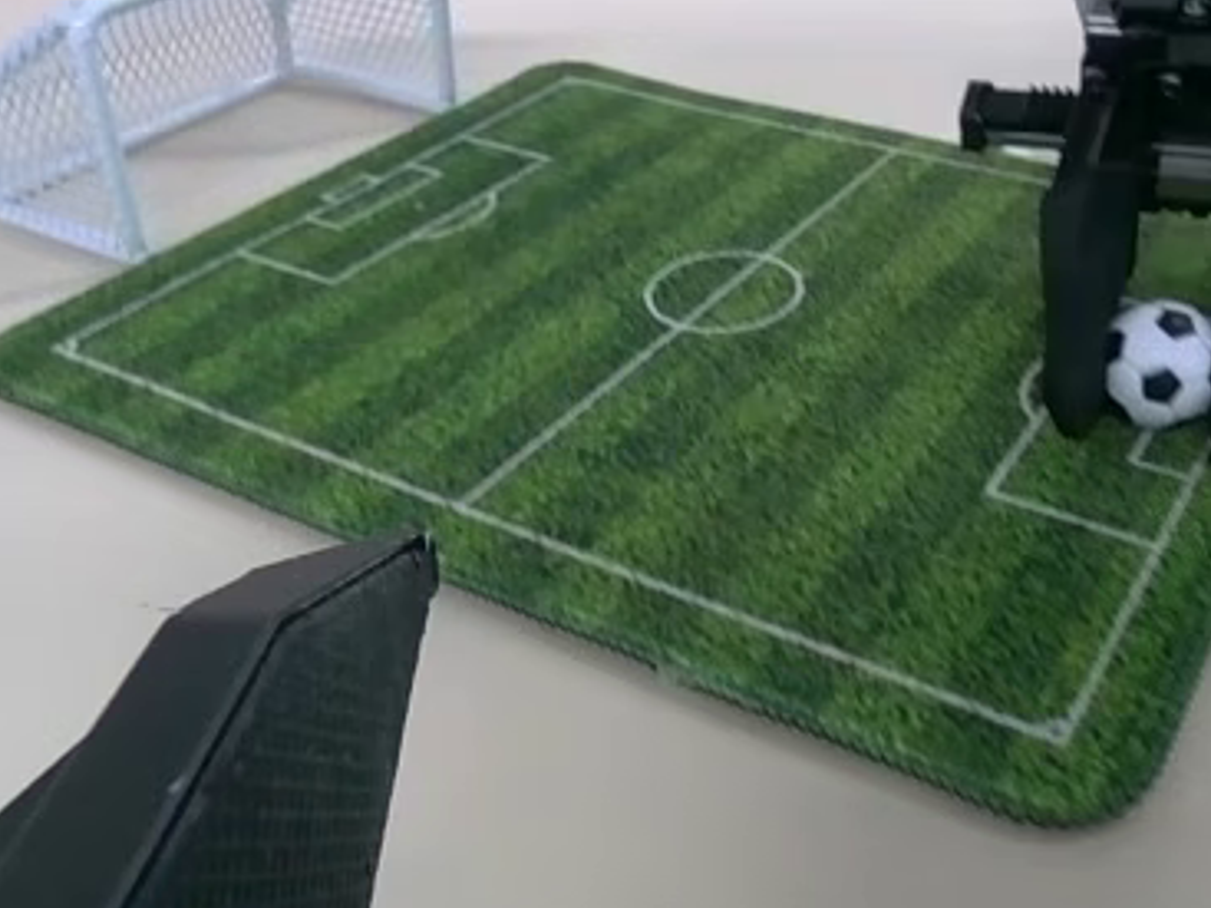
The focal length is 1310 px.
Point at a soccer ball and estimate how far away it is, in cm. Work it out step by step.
Location: (1166, 345)
Edge pixels: (1163, 302), (1163, 427)
Size in the image = 427 - 302 = 125 px
True size ≈ 2.2 cm
Depth = focal length · true size / size in the image = 1310 · 2.2 / 125 = 23.1 cm
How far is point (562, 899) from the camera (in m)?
0.151
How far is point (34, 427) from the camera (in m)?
0.235
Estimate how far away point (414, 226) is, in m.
0.295
